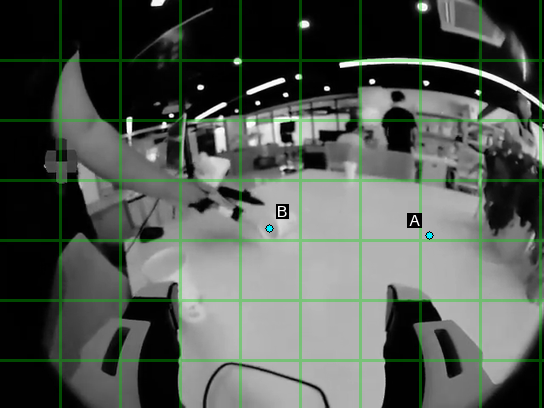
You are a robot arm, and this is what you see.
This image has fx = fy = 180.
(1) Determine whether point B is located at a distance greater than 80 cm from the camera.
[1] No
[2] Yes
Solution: [1]
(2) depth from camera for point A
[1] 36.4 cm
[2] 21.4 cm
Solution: [1]
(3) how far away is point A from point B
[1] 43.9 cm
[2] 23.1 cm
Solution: [1]
